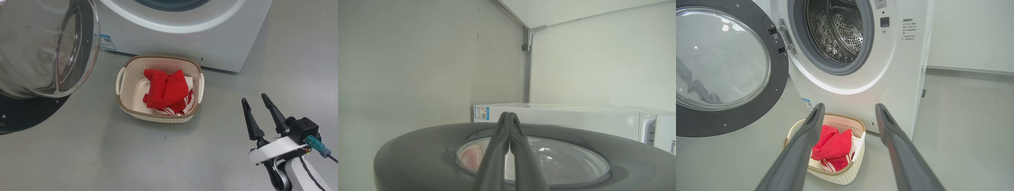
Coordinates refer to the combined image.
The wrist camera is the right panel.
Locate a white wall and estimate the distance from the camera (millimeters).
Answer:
[966,35], 648 millimeters

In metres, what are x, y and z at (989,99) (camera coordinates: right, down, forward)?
(0.732, -0.033, 0.617)

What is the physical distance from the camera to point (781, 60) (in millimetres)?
510

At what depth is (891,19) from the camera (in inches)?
12.00

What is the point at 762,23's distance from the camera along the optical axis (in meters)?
0.431

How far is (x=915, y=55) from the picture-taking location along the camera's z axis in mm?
313

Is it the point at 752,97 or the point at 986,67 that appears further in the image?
the point at 986,67

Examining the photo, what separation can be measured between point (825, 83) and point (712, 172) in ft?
2.406

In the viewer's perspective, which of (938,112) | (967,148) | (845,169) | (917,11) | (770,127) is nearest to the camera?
(917,11)

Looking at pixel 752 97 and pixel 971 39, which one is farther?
pixel 971 39

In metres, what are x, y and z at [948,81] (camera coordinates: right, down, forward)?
(0.659, -0.155, 0.802)

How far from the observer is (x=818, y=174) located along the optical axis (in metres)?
0.434

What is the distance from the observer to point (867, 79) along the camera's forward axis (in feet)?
1.438

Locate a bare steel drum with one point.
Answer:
[840, 31]

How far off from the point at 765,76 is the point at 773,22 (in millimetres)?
205

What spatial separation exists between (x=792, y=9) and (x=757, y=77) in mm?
259

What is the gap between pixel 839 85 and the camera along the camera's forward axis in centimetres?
51.8

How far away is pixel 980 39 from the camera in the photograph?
62.6 centimetres

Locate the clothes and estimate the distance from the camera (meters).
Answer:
(834,145), 0.449 meters

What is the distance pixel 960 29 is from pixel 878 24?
642 mm
